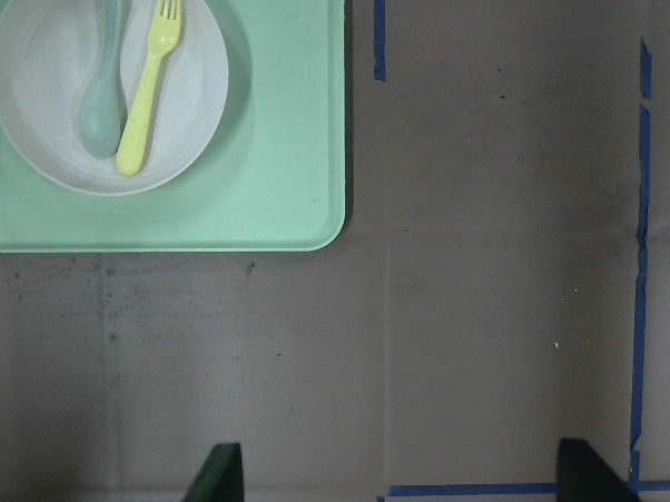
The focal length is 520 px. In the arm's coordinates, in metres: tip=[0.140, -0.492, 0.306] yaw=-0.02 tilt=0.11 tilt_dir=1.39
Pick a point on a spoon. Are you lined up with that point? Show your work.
Spoon: at (102, 111)
Spot straight below the gripper: (367, 330)
Error right in the picture ≈ -0.222 m
Error up in the picture ≈ 0.194 m
Picture right, in the arm's axes = (cos(yaw), sin(yaw)) = (cos(-0.02), sin(-0.02)) = (1.000, -0.020)
Picture up, in the arm's axes = (-sin(yaw), cos(yaw)) = (0.020, 1.000)
Move = error right × picture right + error up × picture up = -0.222 × (1.000, -0.020) + 0.194 × (0.020, 1.000) = (-0.218, 0.198) m
Target = tip + move = (0.140, -0.492) + (-0.218, 0.198) = (-0.078, -0.294) m
Length of the move = √((-0.218)² + 0.198²) = 0.294 m
Lined up (within 0.02 m)? 0.294 ≥ 0.02, so no
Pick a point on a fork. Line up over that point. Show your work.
Fork: at (164, 33)
Spot straight below the gripper: (367, 330)
Error right in the picture ≈ -0.166 m
Error up in the picture ≈ 0.257 m
Picture right, in the arm's axes = (cos(yaw), sin(yaw)) = (cos(-0.02), sin(-0.02)) = (1.000, -0.020)
Picture up, in the arm's axes = (-sin(yaw), cos(yaw)) = (0.020, 1.000)
Move = error right × picture right + error up × picture up = -0.166 × (1.000, -0.020) + 0.257 × (0.020, 1.000) = (-0.161, 0.260) m
Target = tip + move = (0.140, -0.492) + (-0.161, 0.260) = (-0.021, -0.232) m
Length of the move = √((-0.161)² + 0.260²) = 0.306 m
Lined up to begin with (within 0.02 m)? 0.306 ≥ 0.02, so no
